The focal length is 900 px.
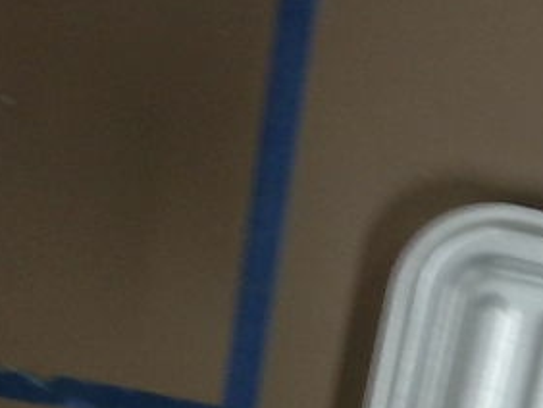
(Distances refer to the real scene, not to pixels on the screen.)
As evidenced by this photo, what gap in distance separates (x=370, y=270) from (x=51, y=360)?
9.2 cm

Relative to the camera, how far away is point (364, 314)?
9.65 inches

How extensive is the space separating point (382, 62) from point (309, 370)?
3.41 inches

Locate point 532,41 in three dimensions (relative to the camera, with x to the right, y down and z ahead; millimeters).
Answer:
(68, -43, 231)

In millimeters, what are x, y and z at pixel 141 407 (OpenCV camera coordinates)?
(-36, 57, 255)

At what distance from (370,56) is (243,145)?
0.134 feet

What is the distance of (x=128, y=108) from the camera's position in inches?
9.58

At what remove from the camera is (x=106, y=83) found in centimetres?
24.3

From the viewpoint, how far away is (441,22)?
9.15 inches

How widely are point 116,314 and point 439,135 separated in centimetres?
10.1

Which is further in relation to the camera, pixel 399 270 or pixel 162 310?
pixel 162 310

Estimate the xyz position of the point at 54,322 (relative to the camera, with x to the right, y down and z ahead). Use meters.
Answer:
(-0.059, 0.033, 0.253)

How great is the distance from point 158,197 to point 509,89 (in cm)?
9.8

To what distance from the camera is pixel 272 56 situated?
238mm

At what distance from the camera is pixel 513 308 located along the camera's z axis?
239 millimetres

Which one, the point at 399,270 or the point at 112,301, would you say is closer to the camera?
the point at 399,270

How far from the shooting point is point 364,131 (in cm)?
23.8

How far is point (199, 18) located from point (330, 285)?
78 mm

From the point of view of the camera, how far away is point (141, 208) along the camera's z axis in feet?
0.809

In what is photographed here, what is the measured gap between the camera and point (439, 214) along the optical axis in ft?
0.785
